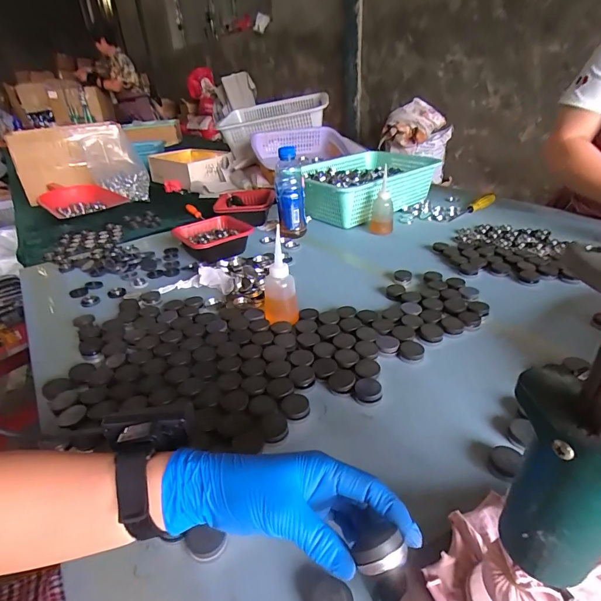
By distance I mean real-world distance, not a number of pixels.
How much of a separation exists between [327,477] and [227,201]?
3.005ft

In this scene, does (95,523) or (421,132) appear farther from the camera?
(421,132)

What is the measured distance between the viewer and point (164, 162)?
152.7 centimetres

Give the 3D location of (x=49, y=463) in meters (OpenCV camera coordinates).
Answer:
(-0.190, 0.123, 0.286)

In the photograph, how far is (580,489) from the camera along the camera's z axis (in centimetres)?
16.1

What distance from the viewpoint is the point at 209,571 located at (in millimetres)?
314

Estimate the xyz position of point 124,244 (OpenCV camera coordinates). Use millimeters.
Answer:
(-443, -142, 951)

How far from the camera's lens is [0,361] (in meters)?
1.382

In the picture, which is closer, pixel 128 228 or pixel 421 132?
pixel 128 228

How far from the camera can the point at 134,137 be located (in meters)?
2.173

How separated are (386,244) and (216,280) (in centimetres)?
40.4

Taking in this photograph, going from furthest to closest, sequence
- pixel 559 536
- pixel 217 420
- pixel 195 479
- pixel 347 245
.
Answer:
pixel 347 245, pixel 217 420, pixel 195 479, pixel 559 536

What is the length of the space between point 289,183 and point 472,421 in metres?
0.647

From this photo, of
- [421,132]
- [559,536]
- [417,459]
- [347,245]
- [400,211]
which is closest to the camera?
[559,536]

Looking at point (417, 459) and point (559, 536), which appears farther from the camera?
point (417, 459)

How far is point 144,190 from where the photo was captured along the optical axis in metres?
1.366

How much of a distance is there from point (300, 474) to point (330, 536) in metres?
0.043

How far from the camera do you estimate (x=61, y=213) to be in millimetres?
1257

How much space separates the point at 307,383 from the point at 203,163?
3.803ft

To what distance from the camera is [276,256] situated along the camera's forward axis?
22.59 inches

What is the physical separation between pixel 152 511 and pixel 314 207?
0.855m

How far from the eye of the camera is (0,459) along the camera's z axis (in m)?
0.283

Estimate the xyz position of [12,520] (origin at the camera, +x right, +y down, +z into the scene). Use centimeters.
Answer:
(-20.3, 15.6, 26.7)
